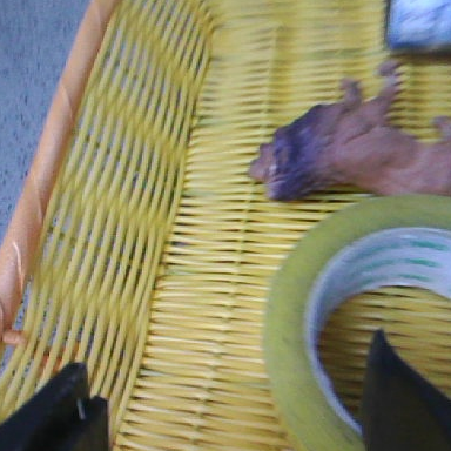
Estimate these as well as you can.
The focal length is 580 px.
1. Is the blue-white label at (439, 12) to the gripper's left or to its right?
right
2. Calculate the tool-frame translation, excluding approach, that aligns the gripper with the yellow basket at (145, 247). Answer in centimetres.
3.9 centimetres left, 2.6 centimetres down
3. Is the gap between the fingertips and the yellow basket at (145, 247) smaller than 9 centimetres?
no
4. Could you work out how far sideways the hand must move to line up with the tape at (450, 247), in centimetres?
8.3 centimetres right
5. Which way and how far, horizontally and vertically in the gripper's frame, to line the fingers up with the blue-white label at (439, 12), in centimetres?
9.6 centimetres right, 7.6 centimetres up
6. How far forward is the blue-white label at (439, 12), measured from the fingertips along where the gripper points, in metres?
0.186 metres
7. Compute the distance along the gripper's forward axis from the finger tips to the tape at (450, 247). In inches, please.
4.2 inches
